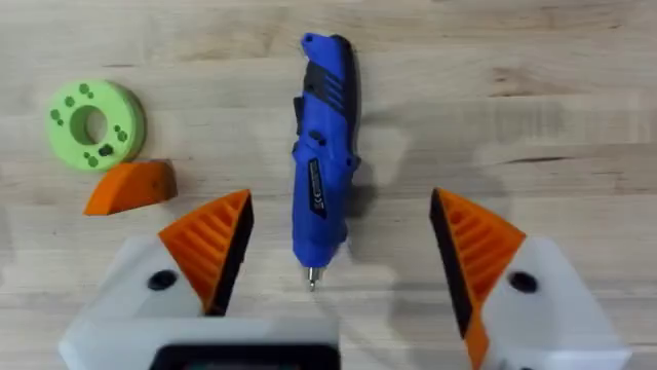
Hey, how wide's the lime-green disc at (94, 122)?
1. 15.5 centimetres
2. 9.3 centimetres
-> 2.
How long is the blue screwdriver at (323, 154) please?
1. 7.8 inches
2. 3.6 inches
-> 1.
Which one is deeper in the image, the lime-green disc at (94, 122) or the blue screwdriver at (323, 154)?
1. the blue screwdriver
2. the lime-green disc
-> 2.
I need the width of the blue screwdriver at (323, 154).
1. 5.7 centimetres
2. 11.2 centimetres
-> 1.
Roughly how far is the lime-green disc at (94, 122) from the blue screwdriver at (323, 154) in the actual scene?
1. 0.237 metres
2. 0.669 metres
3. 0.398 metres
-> 1.
